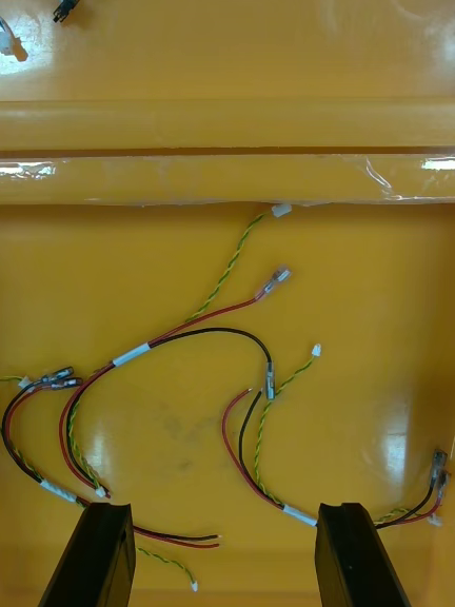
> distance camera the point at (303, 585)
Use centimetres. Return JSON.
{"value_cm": 28.1}
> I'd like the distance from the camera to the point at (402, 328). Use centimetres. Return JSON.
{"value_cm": 22.4}
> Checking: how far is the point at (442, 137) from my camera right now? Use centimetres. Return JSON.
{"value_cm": 13.6}
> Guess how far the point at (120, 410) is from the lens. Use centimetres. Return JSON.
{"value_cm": 24.1}
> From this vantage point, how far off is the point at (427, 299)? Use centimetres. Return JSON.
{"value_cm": 21.9}
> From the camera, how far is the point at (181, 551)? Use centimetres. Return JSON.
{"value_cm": 27.4}
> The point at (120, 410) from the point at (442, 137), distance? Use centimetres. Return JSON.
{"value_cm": 20.6}
